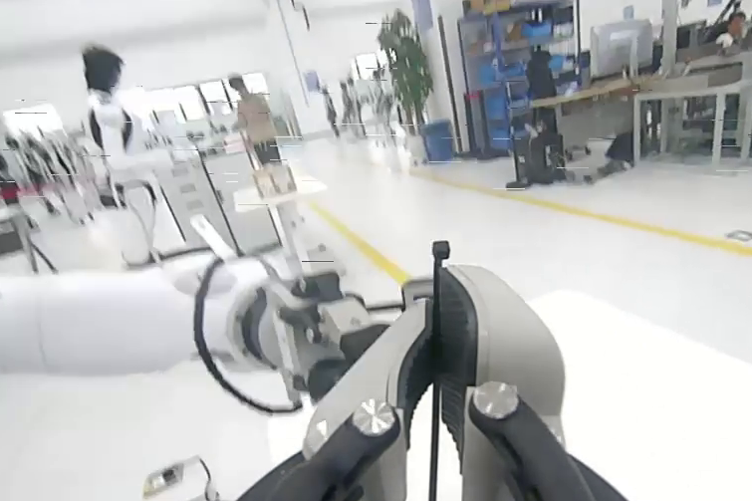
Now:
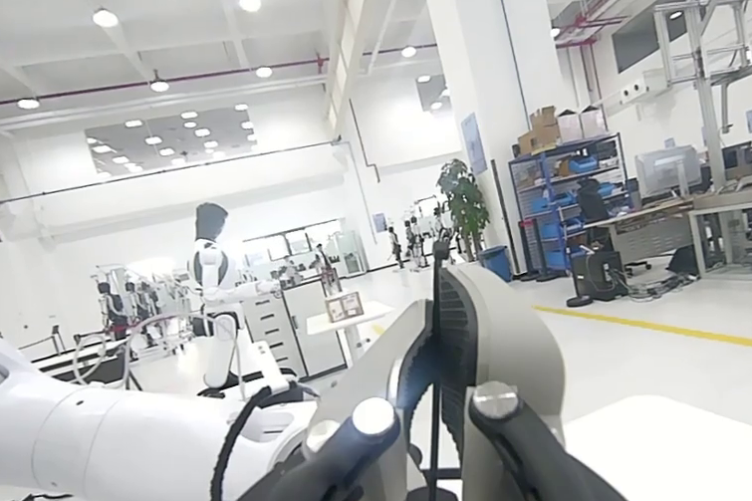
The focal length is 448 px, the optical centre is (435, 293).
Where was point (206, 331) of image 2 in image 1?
[117, 201]
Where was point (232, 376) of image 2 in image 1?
[154, 253]
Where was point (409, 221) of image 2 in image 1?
[346, 83]
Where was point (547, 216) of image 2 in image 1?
[494, 90]
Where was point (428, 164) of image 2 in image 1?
[367, 12]
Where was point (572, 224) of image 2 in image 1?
[518, 100]
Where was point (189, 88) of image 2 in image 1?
out of view
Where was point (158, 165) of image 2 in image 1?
out of view
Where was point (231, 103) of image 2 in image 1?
out of view
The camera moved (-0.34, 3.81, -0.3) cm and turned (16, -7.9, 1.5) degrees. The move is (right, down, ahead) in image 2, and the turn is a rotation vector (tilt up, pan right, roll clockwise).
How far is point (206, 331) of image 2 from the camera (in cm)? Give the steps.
Same point in image 1: (117, 201)
Lens distortion: small
With the camera's turn undone = (117, 201) rotated by (-16, 7.9, -1.5) degrees = (205, 337)
Disparity in y = 337 - 331 = 6 px, too small to triangulate
Depth ≈ 296.8 cm
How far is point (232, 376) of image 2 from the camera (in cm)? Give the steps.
Same point in image 1: (154, 253)
Lens distortion: small
With the camera's turn undone = (154, 253) rotated by (-16, 7.9, -1.5) degrees = (231, 384)
Disparity in y = 384 - 376 = 8 px, too small to triangulate
Depth ≈ 313.0 cm
